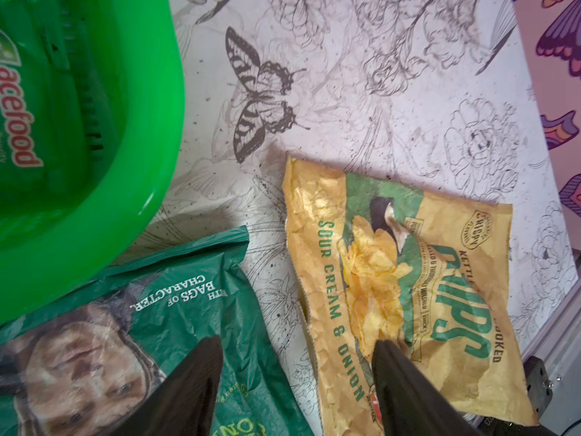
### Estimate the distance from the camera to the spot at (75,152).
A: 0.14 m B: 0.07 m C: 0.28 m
A

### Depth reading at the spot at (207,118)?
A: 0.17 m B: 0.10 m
A

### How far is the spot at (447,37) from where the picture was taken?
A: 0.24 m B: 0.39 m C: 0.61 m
A

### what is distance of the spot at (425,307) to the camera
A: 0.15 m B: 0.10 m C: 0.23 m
C

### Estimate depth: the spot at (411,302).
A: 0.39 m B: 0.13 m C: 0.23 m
C

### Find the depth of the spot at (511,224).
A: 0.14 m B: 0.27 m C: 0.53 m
B

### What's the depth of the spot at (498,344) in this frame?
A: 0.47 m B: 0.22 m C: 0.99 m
B

